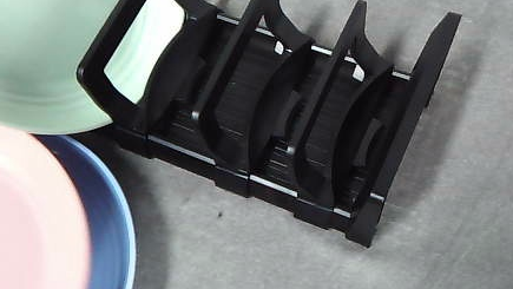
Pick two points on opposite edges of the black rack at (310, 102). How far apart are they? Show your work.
Actual size ≈ 17.9 cm
Opposite edges: (114, 9), (412, 130)
Size in pixels = √((412 − 114)² + (130 − 9)²) = 322 px
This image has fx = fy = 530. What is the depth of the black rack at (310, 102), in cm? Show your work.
Distance = focal length × actual size / size in pixels = 530 × 17.9 / 322 = 29.5 cm
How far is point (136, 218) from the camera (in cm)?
34.5
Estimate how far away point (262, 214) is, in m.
0.34
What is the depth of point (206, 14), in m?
0.36
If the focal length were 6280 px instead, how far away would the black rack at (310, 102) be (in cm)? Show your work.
Distance = focal length × actual size / size in pixels = 6280 × 17.9 / 322 = 349.1 cm
